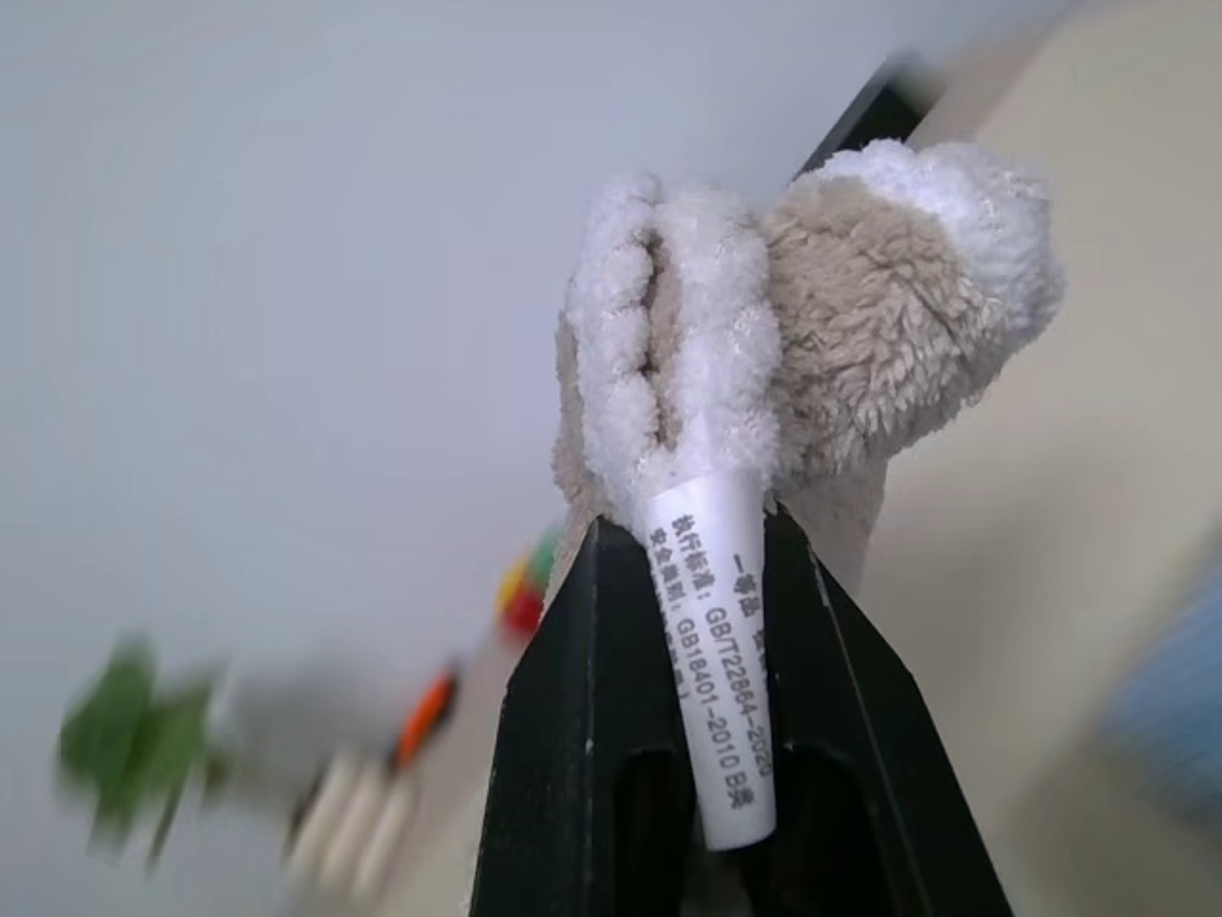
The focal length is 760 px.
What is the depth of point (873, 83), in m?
0.541
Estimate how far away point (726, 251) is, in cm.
8.5
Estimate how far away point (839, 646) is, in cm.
6.4
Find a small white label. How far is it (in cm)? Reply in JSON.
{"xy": [707, 524], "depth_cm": 7.0}
